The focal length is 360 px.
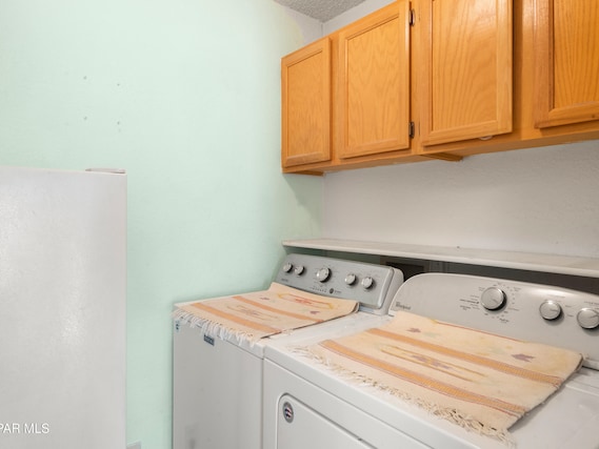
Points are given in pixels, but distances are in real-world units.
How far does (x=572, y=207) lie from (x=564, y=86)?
0.46 m

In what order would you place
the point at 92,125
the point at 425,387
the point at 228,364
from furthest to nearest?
the point at 92,125
the point at 228,364
the point at 425,387

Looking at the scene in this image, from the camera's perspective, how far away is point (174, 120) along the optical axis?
5.34 ft

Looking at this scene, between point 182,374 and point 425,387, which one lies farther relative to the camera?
point 182,374

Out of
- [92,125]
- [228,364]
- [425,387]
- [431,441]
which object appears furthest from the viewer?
[92,125]

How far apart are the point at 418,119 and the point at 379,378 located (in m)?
0.94

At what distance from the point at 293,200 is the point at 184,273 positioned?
70 cm

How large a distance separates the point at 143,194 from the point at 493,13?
1.44 meters

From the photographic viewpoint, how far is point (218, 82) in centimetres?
175

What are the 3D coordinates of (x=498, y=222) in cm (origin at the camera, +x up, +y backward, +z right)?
(1, -141, 79)

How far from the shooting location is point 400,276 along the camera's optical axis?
146 cm

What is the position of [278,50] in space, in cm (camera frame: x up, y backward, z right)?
(93, -195, -11)

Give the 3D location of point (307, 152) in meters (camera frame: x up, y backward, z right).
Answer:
(0.35, -1.78, 0.04)

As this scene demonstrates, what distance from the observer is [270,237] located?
1.94 meters

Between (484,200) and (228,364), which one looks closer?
(228,364)

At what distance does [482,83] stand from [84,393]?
1.44 meters

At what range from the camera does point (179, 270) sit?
1.64 m

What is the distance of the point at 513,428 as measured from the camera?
658 millimetres

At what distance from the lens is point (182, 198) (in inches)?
65.2

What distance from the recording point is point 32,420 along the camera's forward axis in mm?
864

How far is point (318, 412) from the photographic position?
2.86 feet

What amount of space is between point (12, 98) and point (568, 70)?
177 centimetres

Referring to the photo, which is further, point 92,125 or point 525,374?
point 92,125
